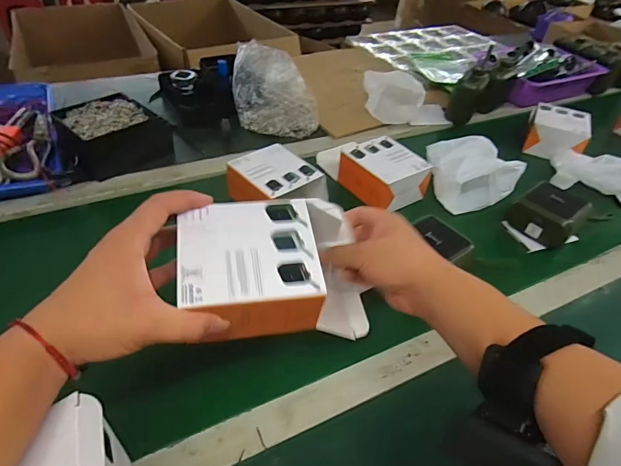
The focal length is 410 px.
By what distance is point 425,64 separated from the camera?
104.2cm

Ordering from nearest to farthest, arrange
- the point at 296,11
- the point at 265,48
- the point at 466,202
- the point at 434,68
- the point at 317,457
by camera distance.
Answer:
1. the point at 317,457
2. the point at 466,202
3. the point at 265,48
4. the point at 434,68
5. the point at 296,11

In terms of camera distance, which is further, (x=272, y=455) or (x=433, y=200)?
(x=433, y=200)

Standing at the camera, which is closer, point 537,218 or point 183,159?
point 537,218

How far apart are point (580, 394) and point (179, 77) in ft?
2.84

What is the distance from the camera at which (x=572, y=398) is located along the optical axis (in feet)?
0.77

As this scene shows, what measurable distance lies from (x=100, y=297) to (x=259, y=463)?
20.4 centimetres

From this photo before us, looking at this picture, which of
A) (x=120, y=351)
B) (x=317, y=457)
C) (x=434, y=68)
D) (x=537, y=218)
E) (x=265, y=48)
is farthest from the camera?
(x=434, y=68)

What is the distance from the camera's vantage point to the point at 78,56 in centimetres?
160.3

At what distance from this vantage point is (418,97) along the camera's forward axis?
0.82 metres

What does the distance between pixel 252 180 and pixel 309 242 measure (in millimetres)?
267

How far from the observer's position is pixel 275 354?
0.47 meters

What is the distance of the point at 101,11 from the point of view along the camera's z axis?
1.61 m

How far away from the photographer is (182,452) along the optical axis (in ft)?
1.16

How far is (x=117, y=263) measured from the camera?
0.907 feet

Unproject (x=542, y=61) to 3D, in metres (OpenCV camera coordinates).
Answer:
(0.546, -0.402, 0.963)

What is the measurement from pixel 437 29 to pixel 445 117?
0.66m

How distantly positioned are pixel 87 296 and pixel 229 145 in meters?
0.57

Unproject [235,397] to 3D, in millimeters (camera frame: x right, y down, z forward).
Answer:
(-82, 181, 445)

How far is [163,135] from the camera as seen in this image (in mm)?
693

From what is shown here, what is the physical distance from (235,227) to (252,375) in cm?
20.1

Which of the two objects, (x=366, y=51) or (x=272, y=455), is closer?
(x=272, y=455)

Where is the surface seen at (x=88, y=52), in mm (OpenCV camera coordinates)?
(-869, -705, 1618)
